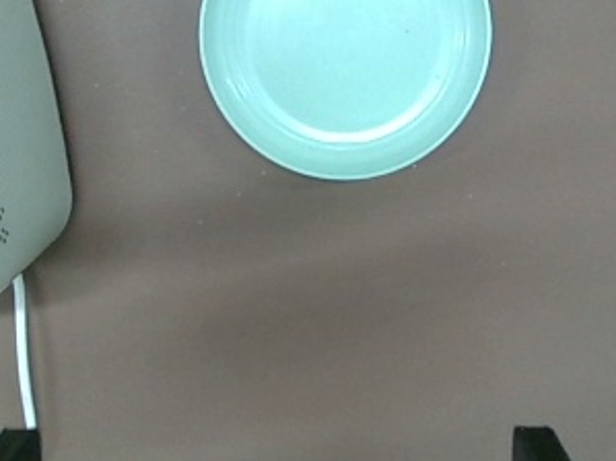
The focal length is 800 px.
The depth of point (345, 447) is 64.3 cm.
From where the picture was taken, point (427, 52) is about 54.9 cm away.
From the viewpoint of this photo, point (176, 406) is 63.2 cm away.
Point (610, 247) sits 59.8 cm from the camera.
